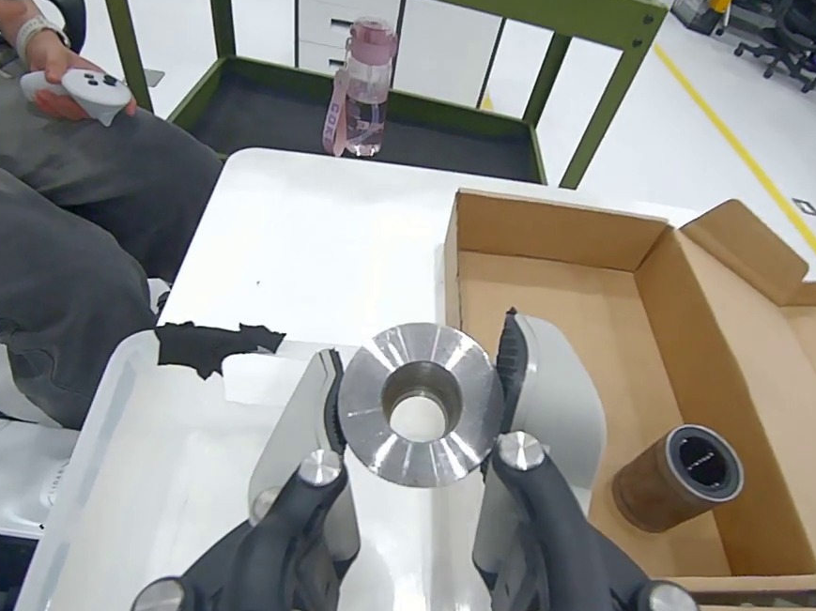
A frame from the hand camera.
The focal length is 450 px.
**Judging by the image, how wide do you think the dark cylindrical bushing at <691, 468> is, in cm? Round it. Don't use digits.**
five centimetres

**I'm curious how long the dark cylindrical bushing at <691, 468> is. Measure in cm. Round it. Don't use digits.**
nine centimetres

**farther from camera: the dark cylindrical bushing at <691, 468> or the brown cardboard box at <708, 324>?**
the brown cardboard box

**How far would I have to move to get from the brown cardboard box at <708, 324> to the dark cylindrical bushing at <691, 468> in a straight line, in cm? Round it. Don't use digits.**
fourteen centimetres

